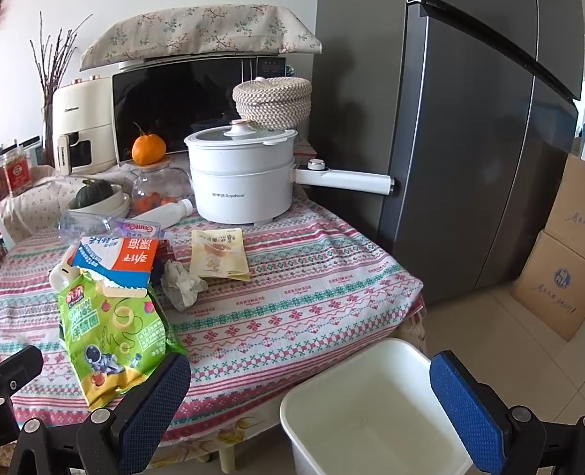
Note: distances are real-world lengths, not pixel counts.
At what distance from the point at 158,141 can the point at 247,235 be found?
307 mm

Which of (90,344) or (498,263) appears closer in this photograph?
(90,344)

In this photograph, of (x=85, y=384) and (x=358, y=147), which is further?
(x=358, y=147)

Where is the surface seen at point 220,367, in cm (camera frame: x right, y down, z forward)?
(-8.3, 14.3, 29.3)

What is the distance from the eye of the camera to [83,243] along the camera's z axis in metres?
0.328

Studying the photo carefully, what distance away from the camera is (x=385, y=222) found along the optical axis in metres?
0.635

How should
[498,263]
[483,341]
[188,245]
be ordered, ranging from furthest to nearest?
1. [498,263]
2. [483,341]
3. [188,245]

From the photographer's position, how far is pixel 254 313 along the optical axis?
37.3 centimetres

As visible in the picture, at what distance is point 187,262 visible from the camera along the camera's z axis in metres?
0.477

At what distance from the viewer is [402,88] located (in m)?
0.501

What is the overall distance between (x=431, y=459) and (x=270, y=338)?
341 millimetres

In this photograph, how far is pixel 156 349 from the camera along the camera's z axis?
0.904ft

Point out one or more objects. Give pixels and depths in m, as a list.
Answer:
- white empty bin (371, 429): 0.399 m
- beige packet (218, 254): 0.464 m
- grey fridge (474, 120): 0.510 m
- crumpled tissue (181, 284): 0.355 m

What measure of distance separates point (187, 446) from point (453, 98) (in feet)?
2.368

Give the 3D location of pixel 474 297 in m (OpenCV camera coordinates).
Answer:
(0.641, 0.198, 0.857)

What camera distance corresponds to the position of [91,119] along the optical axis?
2.080ft

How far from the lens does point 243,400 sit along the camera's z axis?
27.9 cm

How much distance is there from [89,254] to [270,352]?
0.272 meters
